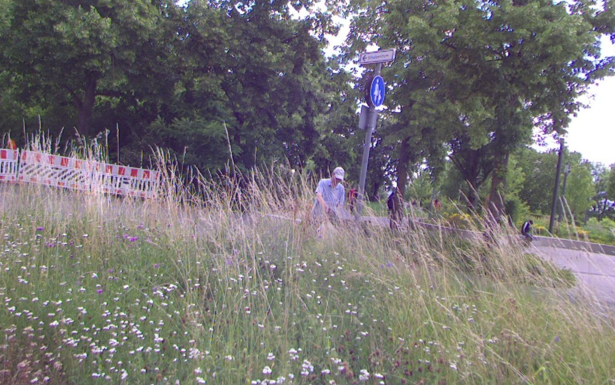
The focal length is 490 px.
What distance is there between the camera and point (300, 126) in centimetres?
2029

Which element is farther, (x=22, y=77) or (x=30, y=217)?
(x=22, y=77)

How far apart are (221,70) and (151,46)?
102 inches

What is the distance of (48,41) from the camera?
50.2 feet

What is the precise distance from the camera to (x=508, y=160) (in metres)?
12.2

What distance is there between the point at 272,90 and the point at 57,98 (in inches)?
338

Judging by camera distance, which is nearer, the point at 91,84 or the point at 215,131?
the point at 215,131

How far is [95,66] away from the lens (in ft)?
48.7

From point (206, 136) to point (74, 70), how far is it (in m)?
4.77

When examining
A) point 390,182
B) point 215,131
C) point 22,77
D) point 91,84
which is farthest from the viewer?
point 390,182

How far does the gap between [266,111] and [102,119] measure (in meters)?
6.29

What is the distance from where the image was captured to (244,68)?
20763mm

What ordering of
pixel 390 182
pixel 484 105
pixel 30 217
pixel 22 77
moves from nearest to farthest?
1. pixel 30 217
2. pixel 484 105
3. pixel 22 77
4. pixel 390 182

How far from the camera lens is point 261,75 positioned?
723 inches

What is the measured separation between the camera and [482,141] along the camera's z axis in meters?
15.5

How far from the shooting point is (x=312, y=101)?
61.4 ft

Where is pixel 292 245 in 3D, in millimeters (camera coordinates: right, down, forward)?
(-156, 513, 4948)

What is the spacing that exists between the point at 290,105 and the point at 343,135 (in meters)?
25.1

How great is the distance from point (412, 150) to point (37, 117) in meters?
16.6

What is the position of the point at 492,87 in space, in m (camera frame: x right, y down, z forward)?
(4.27, -2.34, 11.27)

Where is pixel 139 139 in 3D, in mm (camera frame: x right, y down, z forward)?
(-6027, -1837, 17299)

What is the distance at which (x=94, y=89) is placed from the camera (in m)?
18.4
